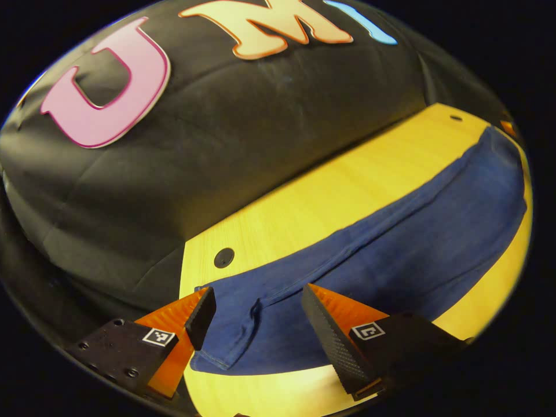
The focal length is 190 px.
The camera depth at the surface at <119, 282> is 35.3 centimeters.
The surface at <119, 282> and the surface at <296, 249> are 52.9 centimeters apart.
Relative to the camera, the surface at <362, 142> sits at a depth of 42.0 centimeters.
Taking depth into account, the surface at <279, 197> and the surface at <358, 187> are 17.0 centimeters apart.
The surface at <296, 249> is at a depth of 28.7 centimeters.
The distance from the camera to the surface at <123, 317> exceeds that to the surface at <397, 236> by 10.4 centimeters.
Of the surface at <358, 187> and the surface at <279, 197>, the camera is closer to the surface at <358, 187>.
